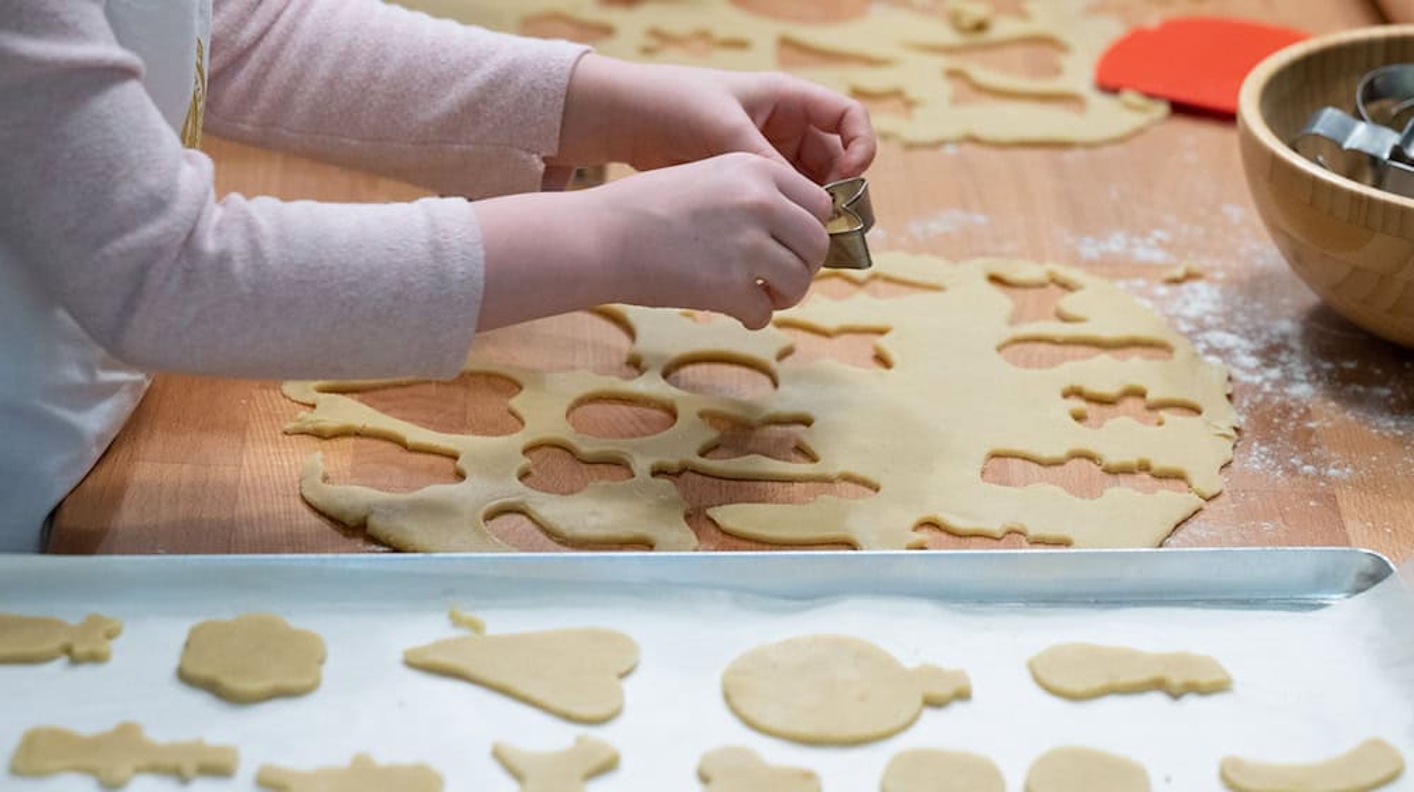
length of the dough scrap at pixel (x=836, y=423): 15.6 in
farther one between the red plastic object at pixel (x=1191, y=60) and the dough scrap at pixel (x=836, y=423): the red plastic object
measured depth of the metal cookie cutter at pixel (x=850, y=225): 41.6 in
